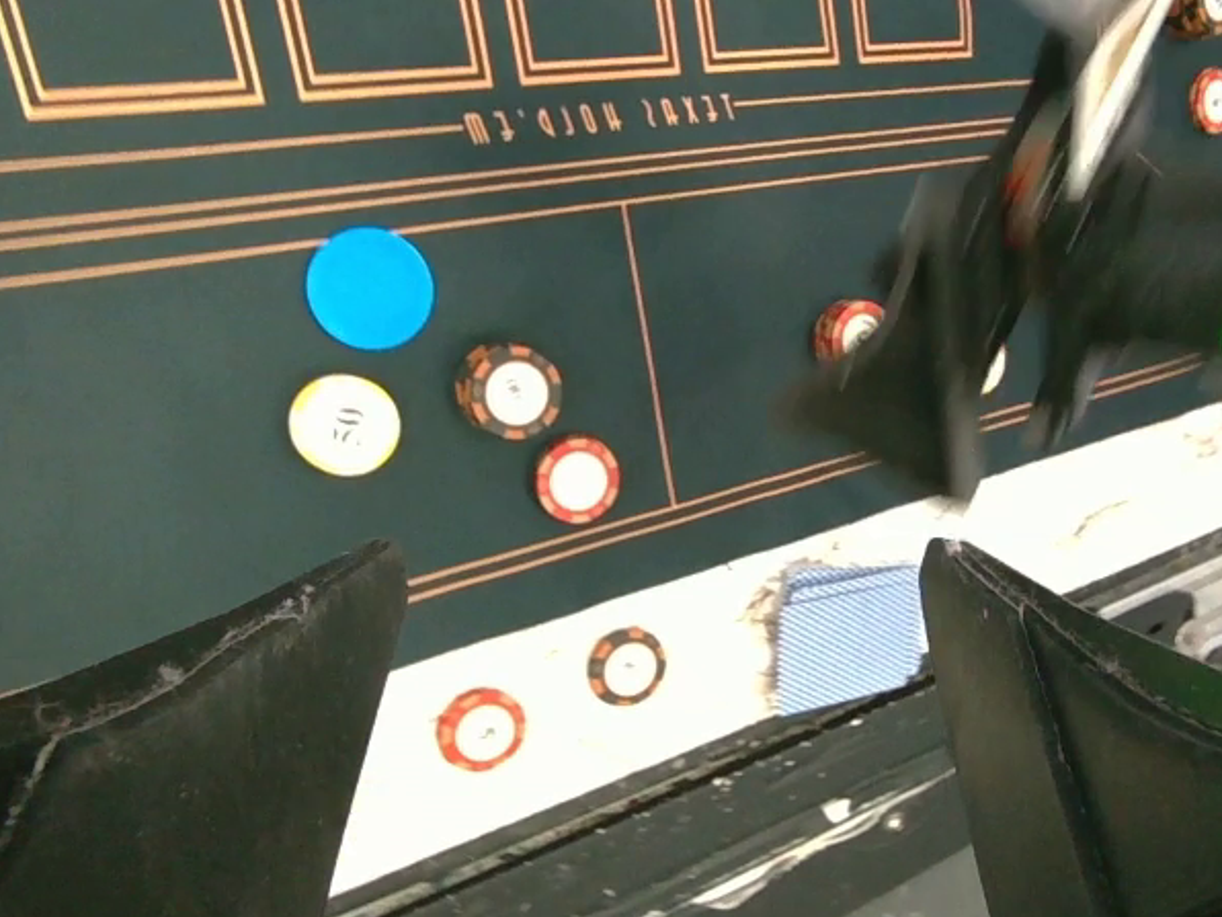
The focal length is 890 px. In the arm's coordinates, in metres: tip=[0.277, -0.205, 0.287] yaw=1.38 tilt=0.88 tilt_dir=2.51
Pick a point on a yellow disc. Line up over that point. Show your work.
Yellow disc: at (341, 409)
Spot straight below the gripper: (403, 431)
Error right in the picture ≈ -0.027 m
Error up in the picture ≈ 0.011 m
Picture right, in the arm's axes = (cos(yaw), sin(yaw)) = (cos(1.38), sin(1.38)) = (0.190, 0.982)
Picture up, in the arm's axes = (-sin(yaw), cos(yaw)) = (-0.982, 0.190)
Move = error right * picture right + error up * picture up = -0.027 * (0.190, 0.982) + 0.011 * (-0.982, 0.190) = (-0.016, -0.024) m
Goal = tip + move = (0.277, -0.205) + (-0.016, -0.024) = (0.261, -0.229) m
Distance to move = sqrt((-0.016)^2 + (-0.024)^2) = 0.029 m
Already lined up (within 0.02 m)? 0.029 >= 0.02, so no
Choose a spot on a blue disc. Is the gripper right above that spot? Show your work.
Blue disc: at (372, 286)
Spot straight below the gripper: (403, 431)
Error right in the picture ≈ -0.013 m
Error up in the picture ≈ 0.062 m
Picture right, in the arm's axes = (cos(yaw), sin(yaw)) = (cos(1.38), sin(1.38)) = (0.190, 0.982)
Picture up, in the arm's axes = (-sin(yaw), cos(yaw)) = (-0.982, 0.190)
Move = error right * picture right + error up * picture up = -0.013 * (0.190, 0.982) + 0.062 * (-0.982, 0.190) = (-0.063, -0.001) m
Goal = tip + move = (0.277, -0.205) + (-0.063, -0.001) = (0.214, -0.206) m
Distance to move = sqrt((-0.063)^2 + (-0.001)^2) = 0.063 m
Lined up (within 0.02 m)? 0.063 >= 0.02, so no
